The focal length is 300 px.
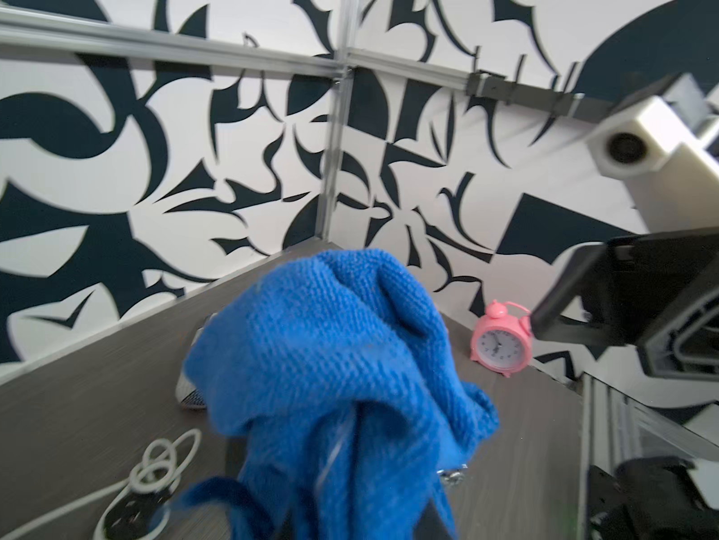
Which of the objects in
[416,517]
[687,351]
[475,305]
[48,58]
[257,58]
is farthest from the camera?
[475,305]

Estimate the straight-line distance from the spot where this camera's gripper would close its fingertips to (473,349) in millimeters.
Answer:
588

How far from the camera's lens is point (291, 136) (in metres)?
0.708

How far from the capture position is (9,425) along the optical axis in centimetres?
38.1

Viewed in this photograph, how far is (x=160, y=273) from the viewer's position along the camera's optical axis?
58.5cm

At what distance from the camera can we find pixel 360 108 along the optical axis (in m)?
0.734

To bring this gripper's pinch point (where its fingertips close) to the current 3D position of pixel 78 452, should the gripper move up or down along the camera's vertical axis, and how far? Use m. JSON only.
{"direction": "down", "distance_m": 0.164}

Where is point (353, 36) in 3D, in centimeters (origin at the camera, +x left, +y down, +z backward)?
(1.4, -50.8, -68.5)

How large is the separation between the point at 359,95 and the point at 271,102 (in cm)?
22.3

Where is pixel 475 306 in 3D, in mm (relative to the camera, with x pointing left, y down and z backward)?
(-280, 81, -740)

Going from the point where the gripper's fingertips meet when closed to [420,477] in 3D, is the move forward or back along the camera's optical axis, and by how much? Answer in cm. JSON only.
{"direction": "back", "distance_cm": 2.7}

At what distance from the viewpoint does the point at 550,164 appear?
0.556 metres

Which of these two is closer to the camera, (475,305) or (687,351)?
(687,351)

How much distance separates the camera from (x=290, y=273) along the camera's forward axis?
0.081 m

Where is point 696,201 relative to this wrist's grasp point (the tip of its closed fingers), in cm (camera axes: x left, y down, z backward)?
(-18.1, -8.1, -6.5)

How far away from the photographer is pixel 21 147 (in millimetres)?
364

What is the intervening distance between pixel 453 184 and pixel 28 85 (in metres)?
0.687

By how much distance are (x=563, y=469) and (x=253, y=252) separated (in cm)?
73.5

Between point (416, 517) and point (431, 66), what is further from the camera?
point (431, 66)

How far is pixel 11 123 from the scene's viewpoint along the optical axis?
35.0 centimetres

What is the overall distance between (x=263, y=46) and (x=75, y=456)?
658 millimetres

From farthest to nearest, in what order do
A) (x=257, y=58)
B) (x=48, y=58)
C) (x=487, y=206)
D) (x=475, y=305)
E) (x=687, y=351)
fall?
(x=475, y=305) > (x=487, y=206) > (x=257, y=58) > (x=48, y=58) > (x=687, y=351)

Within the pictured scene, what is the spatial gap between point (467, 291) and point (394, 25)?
578 mm

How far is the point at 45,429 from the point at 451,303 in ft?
2.473

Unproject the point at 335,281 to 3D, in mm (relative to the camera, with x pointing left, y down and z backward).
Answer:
(6, 3, -80)

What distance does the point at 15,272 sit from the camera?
0.409 m

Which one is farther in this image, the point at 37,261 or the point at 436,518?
the point at 37,261
